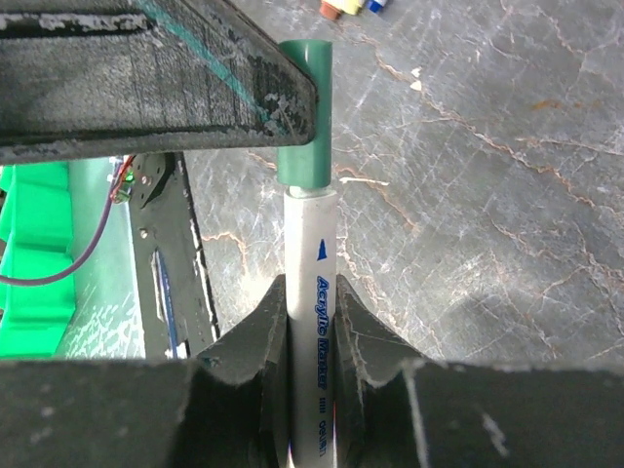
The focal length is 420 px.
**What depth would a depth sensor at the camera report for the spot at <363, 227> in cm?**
21.5

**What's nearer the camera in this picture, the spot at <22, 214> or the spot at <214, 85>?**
spot at <214, 85>

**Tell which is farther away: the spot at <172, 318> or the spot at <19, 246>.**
spot at <19, 246>

